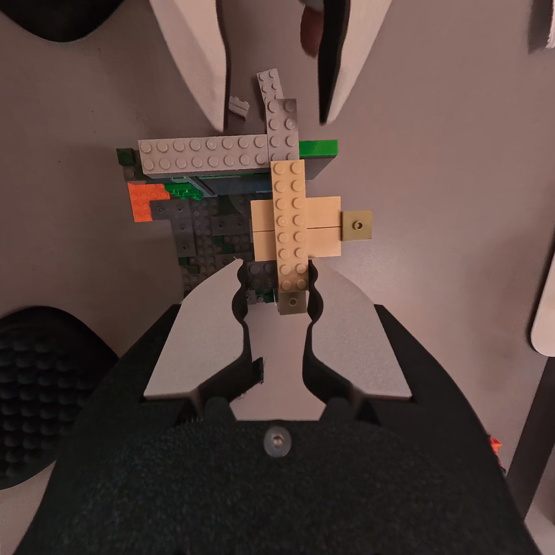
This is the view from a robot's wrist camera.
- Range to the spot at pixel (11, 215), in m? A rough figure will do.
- Its depth is about 0.19 m.
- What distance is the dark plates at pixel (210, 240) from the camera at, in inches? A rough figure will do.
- 8 in from the camera.
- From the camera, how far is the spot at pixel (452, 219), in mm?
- Depth: 219 mm.
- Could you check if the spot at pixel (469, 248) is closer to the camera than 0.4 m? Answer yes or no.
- yes
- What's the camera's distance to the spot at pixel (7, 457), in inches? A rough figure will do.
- Estimated at 8 in.
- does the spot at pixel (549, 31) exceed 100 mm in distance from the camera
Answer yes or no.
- yes
